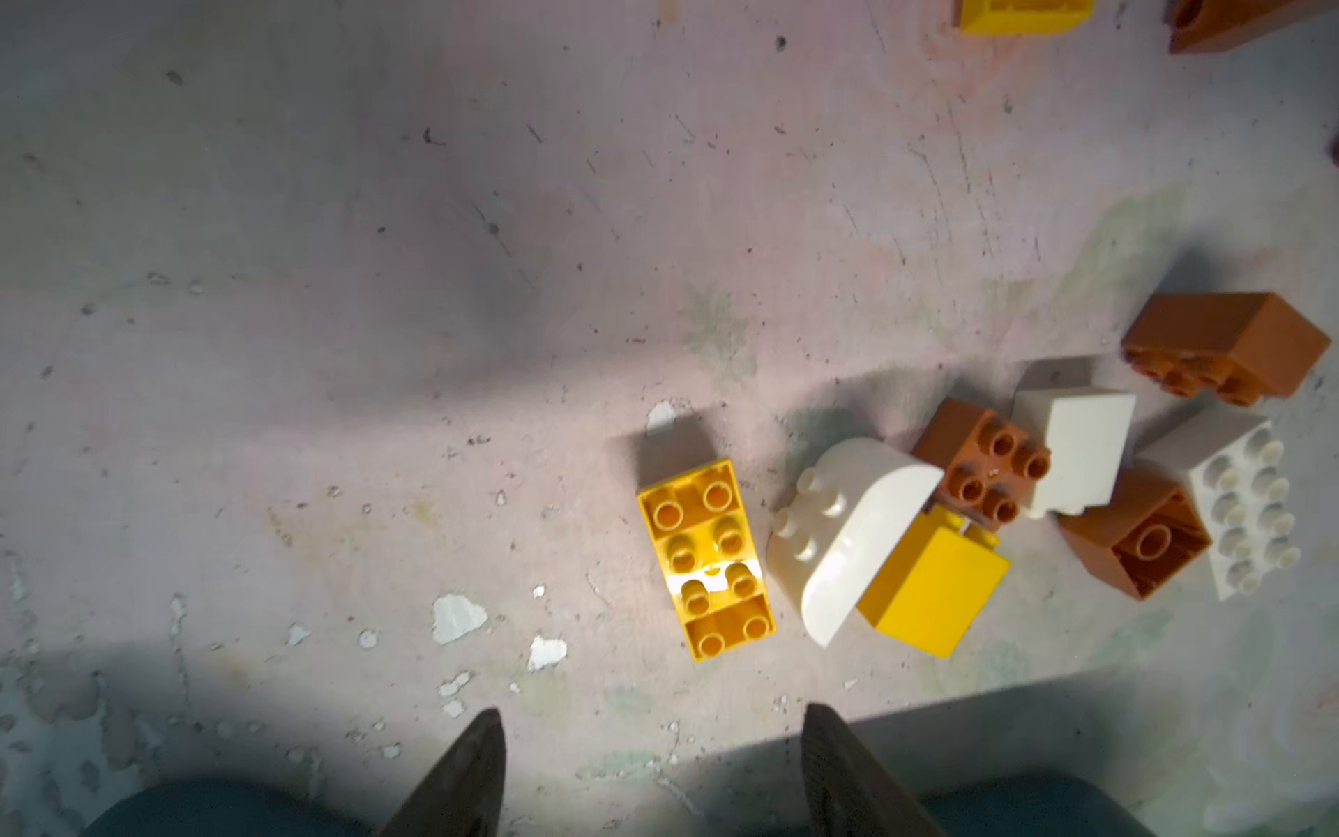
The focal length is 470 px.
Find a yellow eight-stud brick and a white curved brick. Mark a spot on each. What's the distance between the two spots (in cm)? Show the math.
Yellow eight-stud brick: pixel (706, 562), depth: about 15.5 cm
White curved brick: pixel (848, 536), depth: about 14.6 cm
Difference in the image plane: about 4.4 cm
Depth difference = 15.5 - 14.6 = 0.9 cm
Total distance = sqrt(difference in the image plane^2 + depth difference^2) = sqrt(4.4^2 + 0.9^2) = 4.5 cm
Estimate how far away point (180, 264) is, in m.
0.13
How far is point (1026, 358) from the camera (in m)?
0.17
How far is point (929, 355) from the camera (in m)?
0.17
